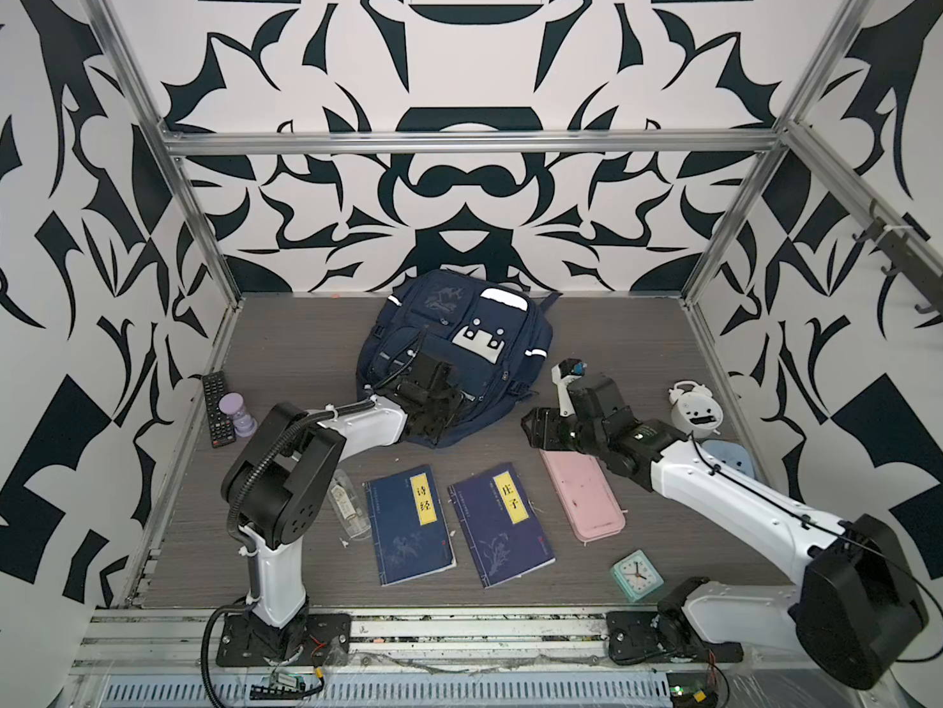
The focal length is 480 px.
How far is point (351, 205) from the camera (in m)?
1.09
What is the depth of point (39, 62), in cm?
68.4
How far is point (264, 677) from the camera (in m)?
0.72
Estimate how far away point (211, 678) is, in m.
0.71
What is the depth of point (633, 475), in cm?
61.8
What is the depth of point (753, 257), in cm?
105.1
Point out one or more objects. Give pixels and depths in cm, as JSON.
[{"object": "green square alarm clock", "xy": [636, 573], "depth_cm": 80.4}, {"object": "small purple bottle", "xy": [233, 405], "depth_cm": 92.2}, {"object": "black remote control", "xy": [214, 383], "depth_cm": 104.0}]
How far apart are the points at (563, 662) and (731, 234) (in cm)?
96.3
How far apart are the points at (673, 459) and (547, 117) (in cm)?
68.5
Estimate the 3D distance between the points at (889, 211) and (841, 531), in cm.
56.0
